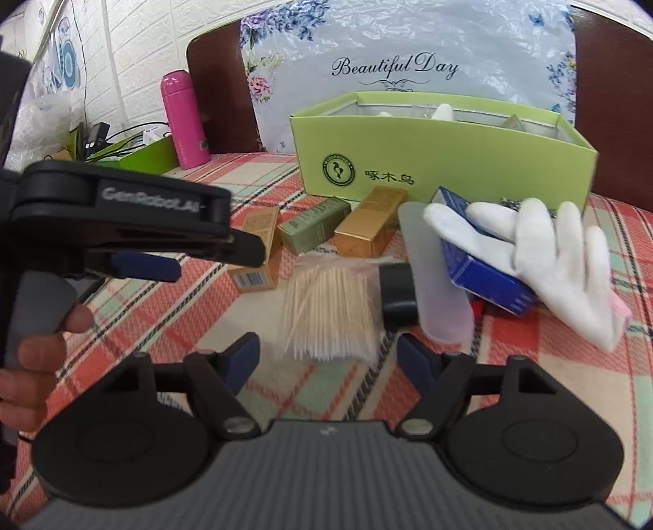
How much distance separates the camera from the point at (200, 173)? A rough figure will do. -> 0.45 meters.
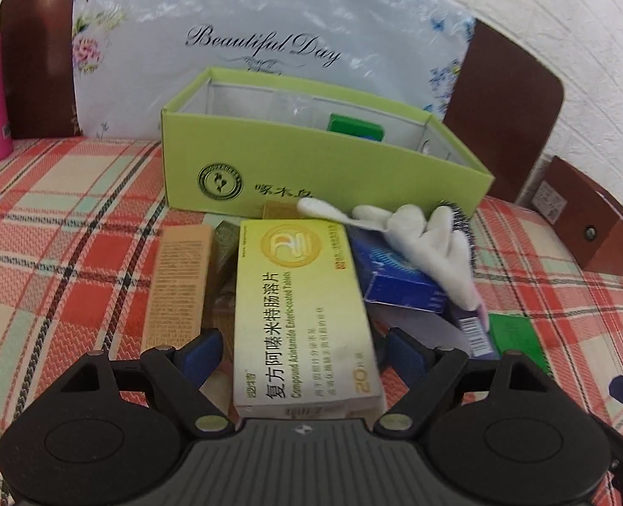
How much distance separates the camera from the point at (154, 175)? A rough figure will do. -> 0.27 meters.
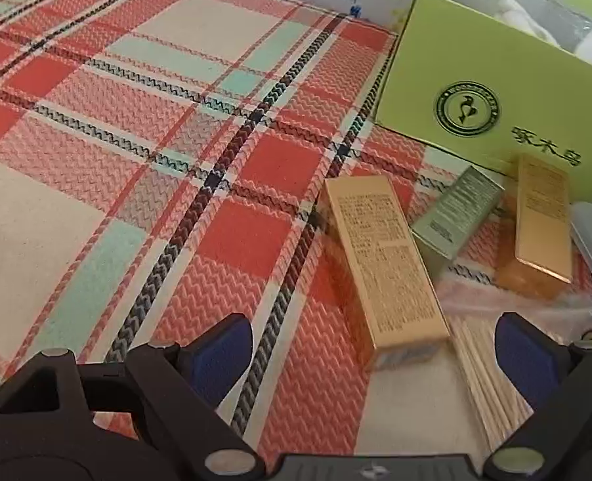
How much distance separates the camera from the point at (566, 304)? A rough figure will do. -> 0.21 meters.
